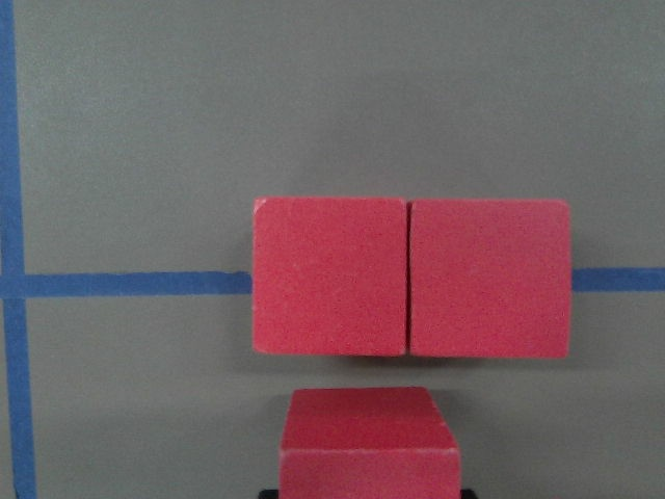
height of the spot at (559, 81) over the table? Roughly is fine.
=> Approx. 0 cm
